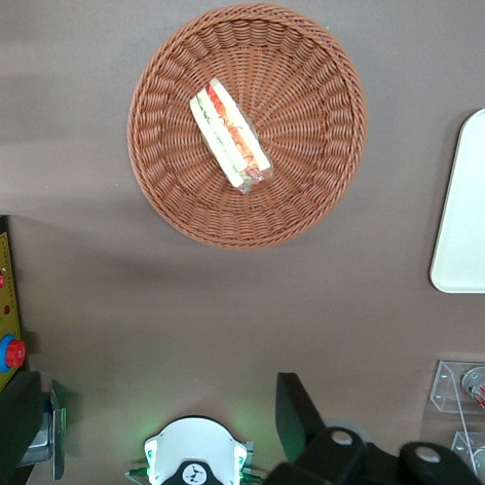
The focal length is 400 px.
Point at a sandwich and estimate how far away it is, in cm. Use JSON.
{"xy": [231, 137], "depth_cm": 45.5}
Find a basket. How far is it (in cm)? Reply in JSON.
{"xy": [313, 184], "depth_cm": 53.9}
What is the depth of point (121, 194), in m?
0.58
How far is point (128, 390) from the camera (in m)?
0.71
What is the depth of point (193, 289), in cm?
63.1
